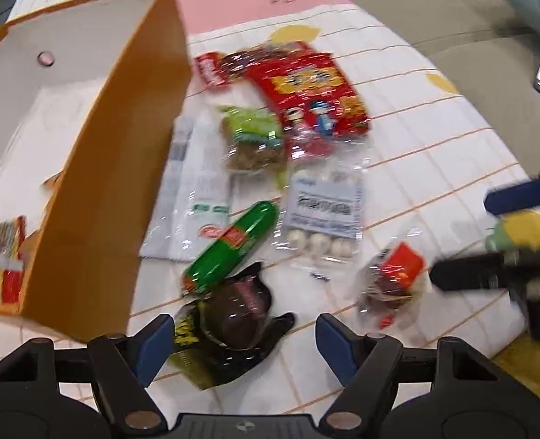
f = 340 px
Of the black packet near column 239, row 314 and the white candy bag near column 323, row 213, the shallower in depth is the black packet.
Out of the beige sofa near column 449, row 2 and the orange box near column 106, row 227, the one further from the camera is the beige sofa.
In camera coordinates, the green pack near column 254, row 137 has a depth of 24.3 cm.
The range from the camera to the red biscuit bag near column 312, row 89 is 29.1 cm.
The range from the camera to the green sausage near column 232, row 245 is 22.3 cm.
